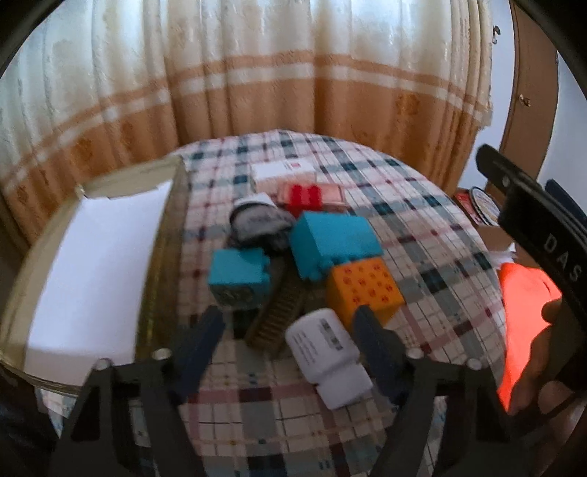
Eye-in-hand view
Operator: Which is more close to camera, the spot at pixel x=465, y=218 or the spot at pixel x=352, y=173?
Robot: spot at pixel x=465, y=218
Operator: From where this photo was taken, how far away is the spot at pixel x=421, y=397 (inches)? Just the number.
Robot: 1.9
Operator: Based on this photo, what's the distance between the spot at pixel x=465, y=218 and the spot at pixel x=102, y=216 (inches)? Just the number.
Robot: 19.3
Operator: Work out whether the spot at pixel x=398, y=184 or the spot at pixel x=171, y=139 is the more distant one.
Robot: spot at pixel x=171, y=139
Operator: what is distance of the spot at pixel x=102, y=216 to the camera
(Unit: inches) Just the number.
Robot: 9.1
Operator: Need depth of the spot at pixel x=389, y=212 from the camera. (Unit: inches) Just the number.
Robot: 9.4
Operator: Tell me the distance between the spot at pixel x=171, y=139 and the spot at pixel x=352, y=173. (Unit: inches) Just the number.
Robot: 16.3
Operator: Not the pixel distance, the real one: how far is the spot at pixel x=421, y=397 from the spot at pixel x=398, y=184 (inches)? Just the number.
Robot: 11.4
